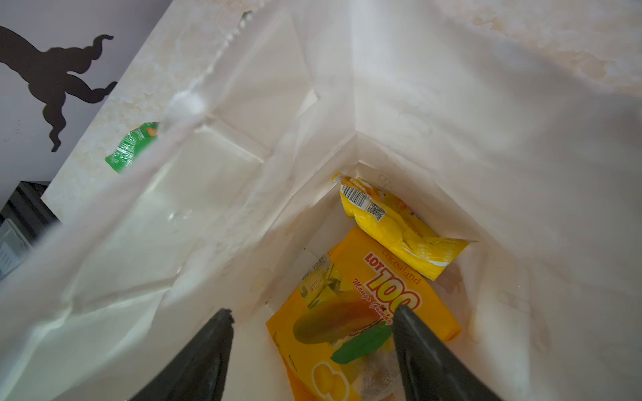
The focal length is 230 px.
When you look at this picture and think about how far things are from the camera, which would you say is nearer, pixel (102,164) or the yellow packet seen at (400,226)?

the yellow packet seen at (400,226)

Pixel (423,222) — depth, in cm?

around 21.4 cm

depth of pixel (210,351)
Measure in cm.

around 7.4 cm

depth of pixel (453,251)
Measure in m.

around 0.193 m

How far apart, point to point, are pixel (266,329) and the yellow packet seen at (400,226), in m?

around 0.185 m

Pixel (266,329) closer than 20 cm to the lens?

nope

